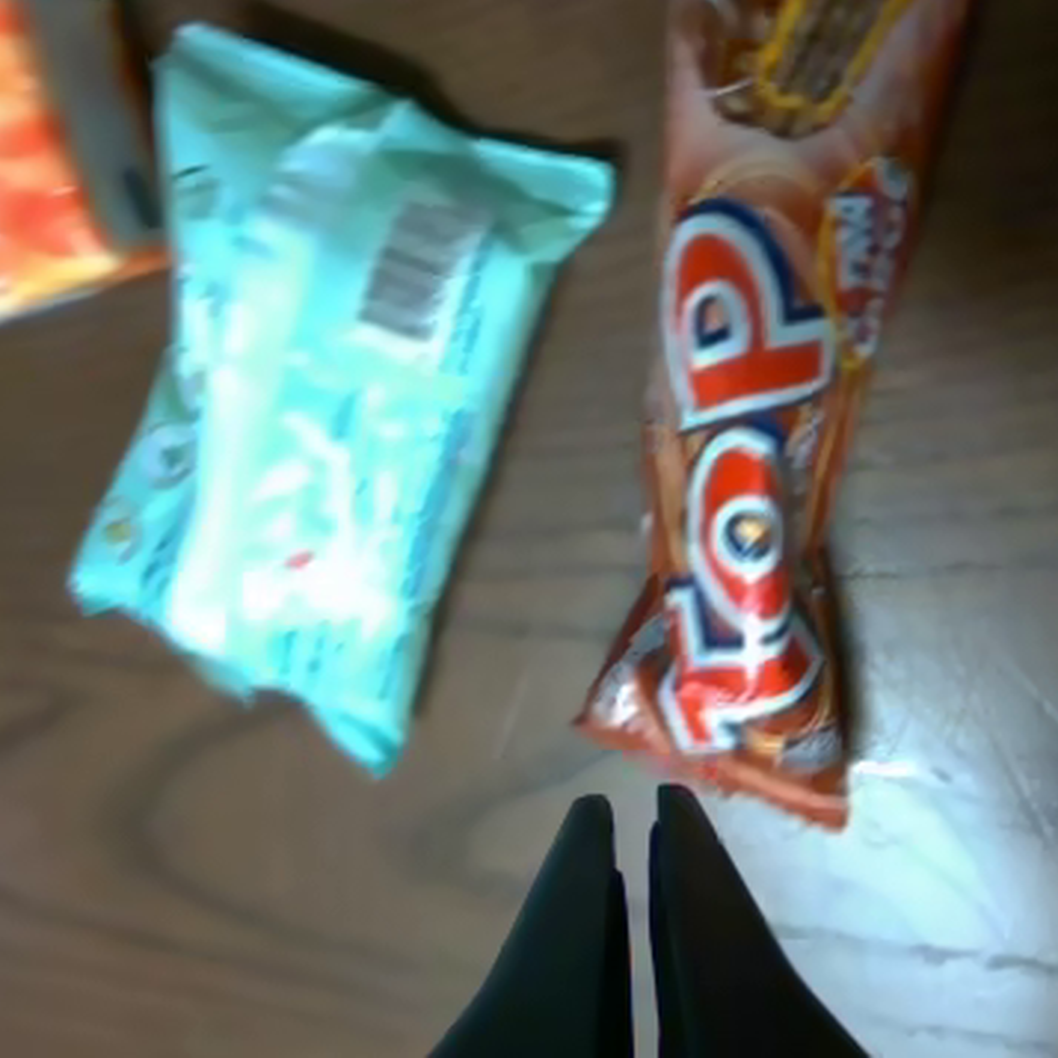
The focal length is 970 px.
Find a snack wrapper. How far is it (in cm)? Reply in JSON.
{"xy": [374, 229], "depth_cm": 16.4}
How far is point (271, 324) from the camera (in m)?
0.166
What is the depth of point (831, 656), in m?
0.165
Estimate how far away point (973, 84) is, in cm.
14.8
